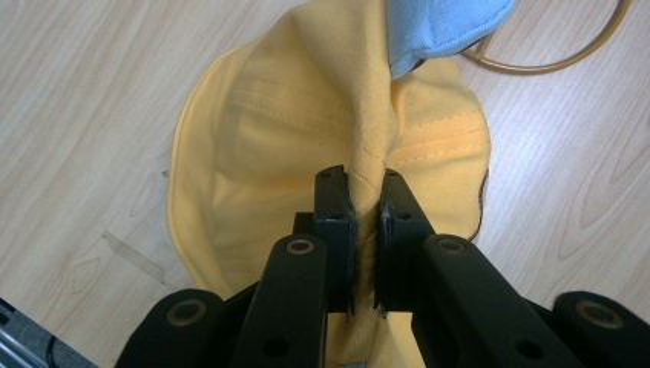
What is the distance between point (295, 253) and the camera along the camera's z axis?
0.072 meters

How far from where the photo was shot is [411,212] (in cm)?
8.3

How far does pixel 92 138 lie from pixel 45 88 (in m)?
0.054

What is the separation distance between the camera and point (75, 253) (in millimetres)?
244

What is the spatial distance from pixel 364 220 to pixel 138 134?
222 mm

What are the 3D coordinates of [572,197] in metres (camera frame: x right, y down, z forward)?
(0.179, 0.009, 0.239)

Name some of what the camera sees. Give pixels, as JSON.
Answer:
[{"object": "yellow hat", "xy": [307, 131]}, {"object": "gold wire stand", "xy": [549, 69]}]

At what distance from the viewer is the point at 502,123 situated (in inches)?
9.51

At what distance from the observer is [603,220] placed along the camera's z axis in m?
0.238

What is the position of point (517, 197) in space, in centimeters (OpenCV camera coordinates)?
(13.9, 0.9, 24.0)

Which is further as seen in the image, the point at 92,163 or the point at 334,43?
the point at 92,163

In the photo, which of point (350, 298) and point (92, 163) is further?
point (92, 163)

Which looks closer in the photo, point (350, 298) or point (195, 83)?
point (350, 298)

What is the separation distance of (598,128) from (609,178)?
0.038 metres

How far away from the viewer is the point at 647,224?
237 millimetres

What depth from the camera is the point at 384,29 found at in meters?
0.097

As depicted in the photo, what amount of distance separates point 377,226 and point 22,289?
0.957 ft

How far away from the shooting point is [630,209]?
0.238 m
